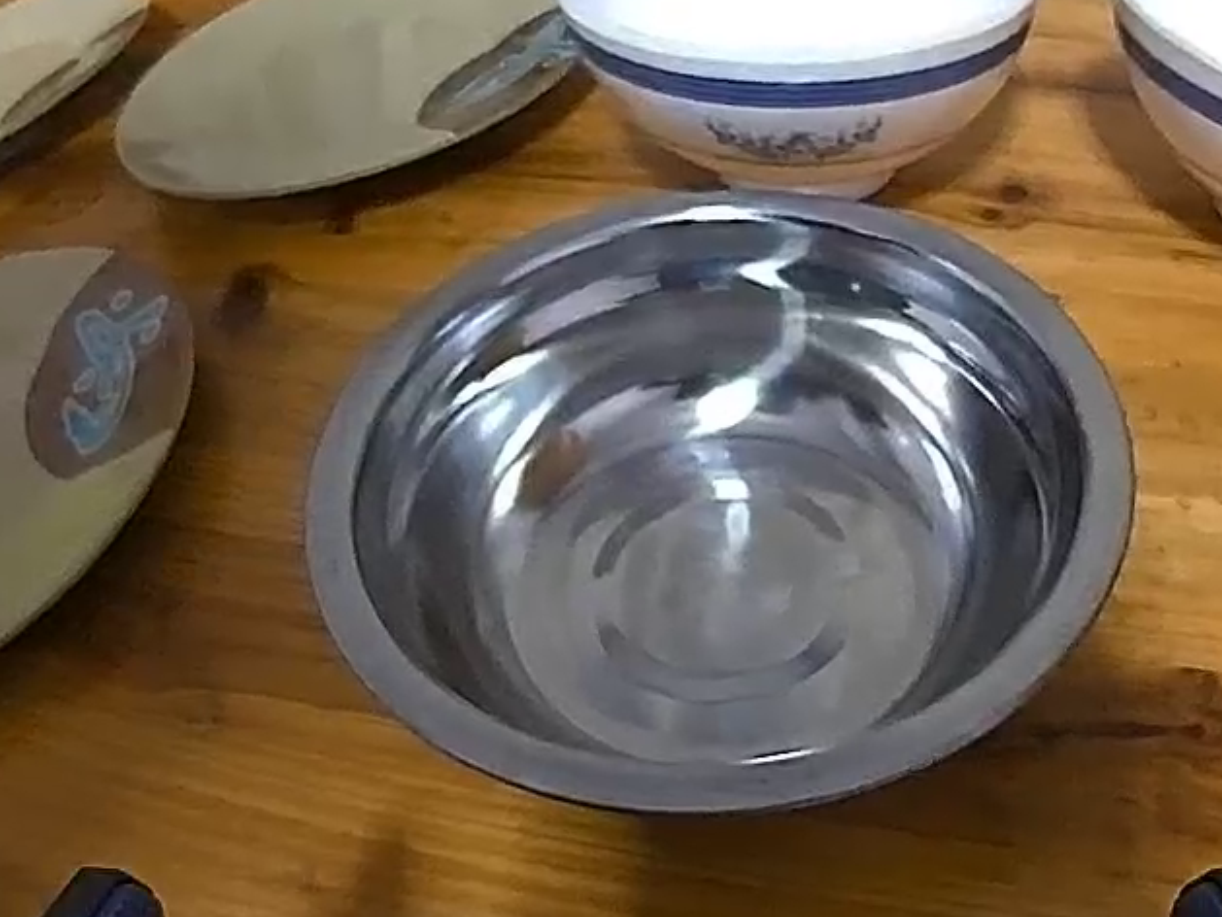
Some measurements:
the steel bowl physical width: 12.6 cm
